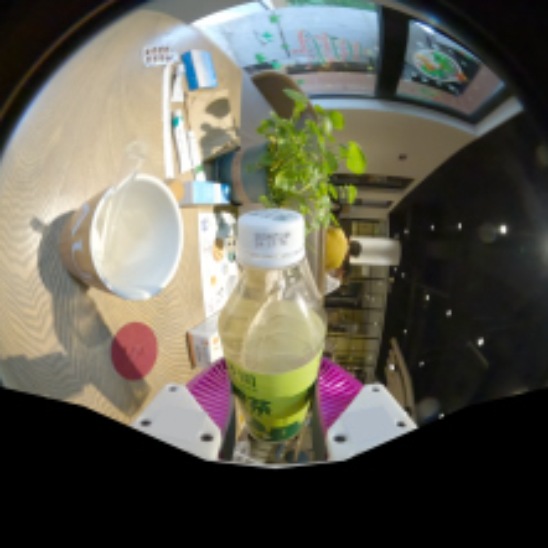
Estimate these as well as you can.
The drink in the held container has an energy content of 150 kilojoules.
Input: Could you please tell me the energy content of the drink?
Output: The drink has an energy content of 150 kilojoules.
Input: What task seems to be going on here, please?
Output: Picking up or moving an object
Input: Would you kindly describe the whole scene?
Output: This is a fisheye view of an indoor space, with a bottle held between the gripper's fingers in the foreground. A wooden table carries a paper cup, a round red item and several small boxes and papers, with a leafy green plant nearby. Large windows let in daylight, and the dark area on the right has small bright lights.
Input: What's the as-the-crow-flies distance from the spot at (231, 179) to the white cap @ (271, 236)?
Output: 376 mm
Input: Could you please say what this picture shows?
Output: A gripper with purple fingers holds a clear plastic drink bottle with a white cap and green label, beside a wooden table with a paper cup and other items on it.
